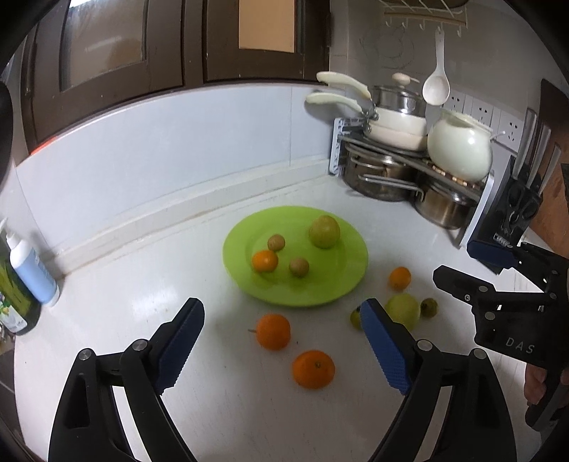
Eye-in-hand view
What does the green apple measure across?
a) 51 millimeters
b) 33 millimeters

a)

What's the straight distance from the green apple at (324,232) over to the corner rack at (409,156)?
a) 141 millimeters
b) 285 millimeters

b)

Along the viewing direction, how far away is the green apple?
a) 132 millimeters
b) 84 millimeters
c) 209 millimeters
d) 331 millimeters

d)

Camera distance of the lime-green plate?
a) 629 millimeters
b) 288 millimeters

b)

